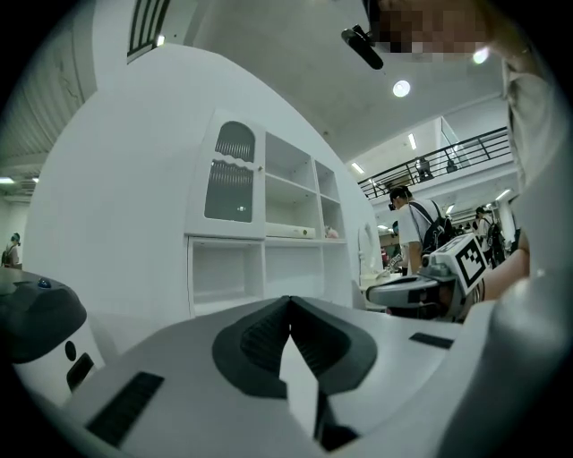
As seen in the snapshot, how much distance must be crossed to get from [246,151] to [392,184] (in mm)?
4550

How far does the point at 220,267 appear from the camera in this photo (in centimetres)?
62.4

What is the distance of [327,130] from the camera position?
3960mm

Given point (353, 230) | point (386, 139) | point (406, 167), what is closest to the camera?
point (353, 230)

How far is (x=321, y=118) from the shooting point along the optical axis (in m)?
3.570

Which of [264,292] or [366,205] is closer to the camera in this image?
[264,292]

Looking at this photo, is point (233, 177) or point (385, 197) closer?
point (233, 177)

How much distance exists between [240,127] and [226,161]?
0.246 m

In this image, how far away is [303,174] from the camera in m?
0.948

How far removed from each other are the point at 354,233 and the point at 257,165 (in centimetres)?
144.9

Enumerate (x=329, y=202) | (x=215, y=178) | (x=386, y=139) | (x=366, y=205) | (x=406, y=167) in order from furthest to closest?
(x=386, y=139)
(x=406, y=167)
(x=366, y=205)
(x=329, y=202)
(x=215, y=178)

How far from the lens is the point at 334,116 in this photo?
345.4 centimetres

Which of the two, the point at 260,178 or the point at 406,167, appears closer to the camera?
the point at 260,178

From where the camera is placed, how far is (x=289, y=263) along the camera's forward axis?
897 millimetres

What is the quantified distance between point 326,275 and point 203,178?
106.5 centimetres

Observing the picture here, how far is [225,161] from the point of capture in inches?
19.16

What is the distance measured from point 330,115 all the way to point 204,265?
5.099 m

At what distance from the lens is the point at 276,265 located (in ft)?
2.723

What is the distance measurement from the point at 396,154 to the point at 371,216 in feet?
12.866

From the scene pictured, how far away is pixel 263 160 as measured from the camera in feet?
2.006

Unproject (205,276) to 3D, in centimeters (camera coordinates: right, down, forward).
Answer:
(-38.9, 22.3, 57.0)

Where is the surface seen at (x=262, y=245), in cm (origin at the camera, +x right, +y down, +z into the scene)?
(-9.8, 6.2, 53.6)

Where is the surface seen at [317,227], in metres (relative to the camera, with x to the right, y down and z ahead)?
(0.185, -0.016, 0.812)
